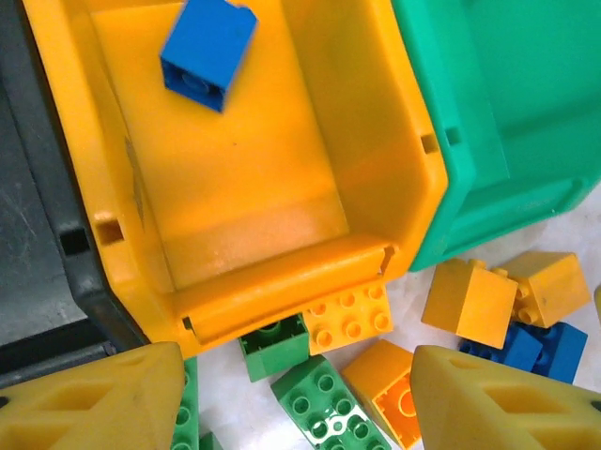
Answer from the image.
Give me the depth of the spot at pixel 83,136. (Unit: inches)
about 4.2 inches
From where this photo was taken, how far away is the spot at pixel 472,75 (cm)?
about 23.7 centimetres
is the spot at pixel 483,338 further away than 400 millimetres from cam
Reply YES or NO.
NO
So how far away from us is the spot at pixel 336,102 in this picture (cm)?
about 18.0 centimetres
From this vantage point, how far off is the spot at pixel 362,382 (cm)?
about 18.4 centimetres
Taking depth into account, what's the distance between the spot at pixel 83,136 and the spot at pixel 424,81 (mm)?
about 118 millimetres
